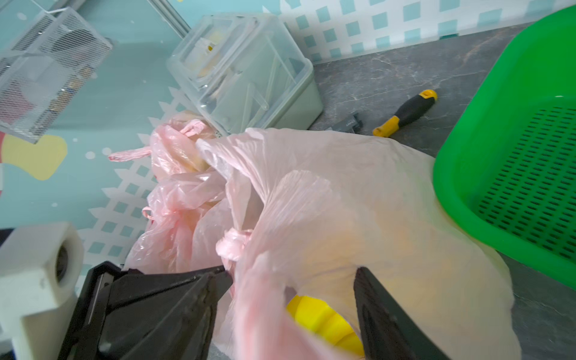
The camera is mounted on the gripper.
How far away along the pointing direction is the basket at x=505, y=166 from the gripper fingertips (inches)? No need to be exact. 7 inches
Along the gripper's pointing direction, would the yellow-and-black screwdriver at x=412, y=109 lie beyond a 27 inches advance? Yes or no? no
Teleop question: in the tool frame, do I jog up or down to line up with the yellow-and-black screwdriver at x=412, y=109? up
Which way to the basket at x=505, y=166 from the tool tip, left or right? right
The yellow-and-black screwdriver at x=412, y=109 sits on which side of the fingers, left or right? right
